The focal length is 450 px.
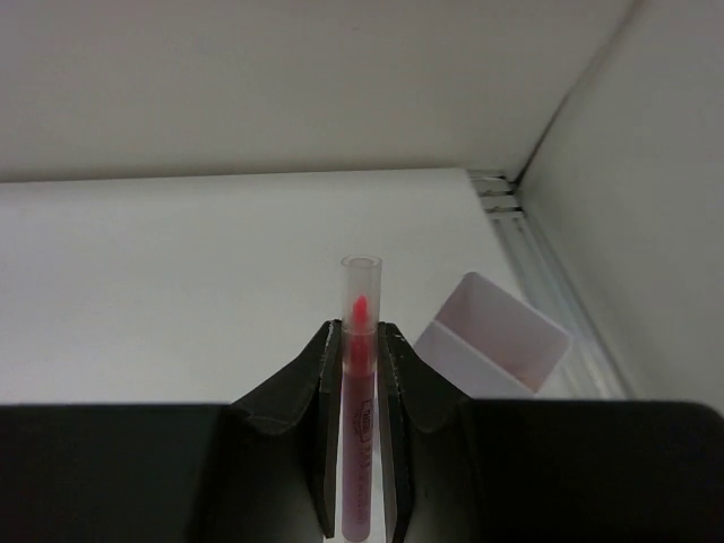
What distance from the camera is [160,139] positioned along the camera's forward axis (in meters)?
0.49

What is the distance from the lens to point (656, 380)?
49.4cm

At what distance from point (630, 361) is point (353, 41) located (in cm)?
47.3

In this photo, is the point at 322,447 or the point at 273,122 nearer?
the point at 322,447

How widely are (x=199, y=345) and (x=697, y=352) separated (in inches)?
19.45

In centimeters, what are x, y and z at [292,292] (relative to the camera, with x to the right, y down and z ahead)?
(-6.8, 2.4, 46.5)

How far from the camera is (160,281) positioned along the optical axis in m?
0.45

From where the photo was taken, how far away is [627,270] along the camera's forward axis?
0.52 meters

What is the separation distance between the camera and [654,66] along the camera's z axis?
452mm

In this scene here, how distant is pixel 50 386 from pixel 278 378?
1.259 feet

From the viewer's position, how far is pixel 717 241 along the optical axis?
41.5cm

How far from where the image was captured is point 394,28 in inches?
17.10

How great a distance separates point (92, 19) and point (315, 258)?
0.29m

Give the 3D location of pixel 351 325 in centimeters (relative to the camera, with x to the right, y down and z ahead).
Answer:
(-0.2, 1.8, 14.4)

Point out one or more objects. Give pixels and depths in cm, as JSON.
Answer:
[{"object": "small white open-top box", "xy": [492, 334], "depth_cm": 37.9}, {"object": "thin pink-red plastic pen", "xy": [360, 296], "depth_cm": 14.6}]

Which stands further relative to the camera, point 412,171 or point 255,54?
point 412,171

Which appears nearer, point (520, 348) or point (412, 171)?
point (520, 348)

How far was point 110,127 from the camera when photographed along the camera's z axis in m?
0.46
